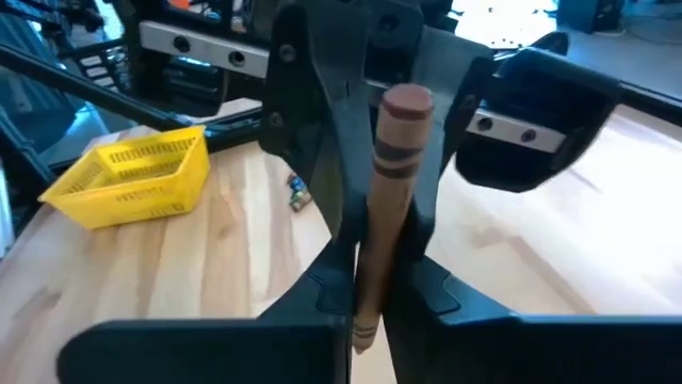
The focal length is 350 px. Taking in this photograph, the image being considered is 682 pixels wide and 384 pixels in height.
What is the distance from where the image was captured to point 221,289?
0.946 feet

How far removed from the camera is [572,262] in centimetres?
24.8

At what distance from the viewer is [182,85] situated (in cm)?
14.2

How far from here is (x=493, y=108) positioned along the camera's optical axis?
0.144 meters

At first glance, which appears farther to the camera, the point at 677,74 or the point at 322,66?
the point at 677,74

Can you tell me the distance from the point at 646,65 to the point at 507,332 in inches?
118.24

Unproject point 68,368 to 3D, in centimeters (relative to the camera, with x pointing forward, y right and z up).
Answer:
(3.4, -2.7, -1.8)

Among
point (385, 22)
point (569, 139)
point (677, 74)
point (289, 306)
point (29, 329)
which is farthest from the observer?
point (677, 74)

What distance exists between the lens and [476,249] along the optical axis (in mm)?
274

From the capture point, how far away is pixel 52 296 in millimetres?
318

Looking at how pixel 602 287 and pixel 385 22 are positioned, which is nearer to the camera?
pixel 385 22

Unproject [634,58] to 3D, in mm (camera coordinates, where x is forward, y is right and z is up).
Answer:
(2309, 1992, 896)

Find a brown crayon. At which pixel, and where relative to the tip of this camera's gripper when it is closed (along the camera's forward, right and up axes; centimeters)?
(386, 213), offset (-3.4, 0.0, 1.4)

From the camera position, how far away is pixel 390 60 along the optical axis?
0.415 feet

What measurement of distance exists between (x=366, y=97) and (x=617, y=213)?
284 mm

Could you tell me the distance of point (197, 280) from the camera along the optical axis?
0.302 metres

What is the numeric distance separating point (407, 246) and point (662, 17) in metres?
3.947

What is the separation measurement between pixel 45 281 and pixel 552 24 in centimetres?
372.3
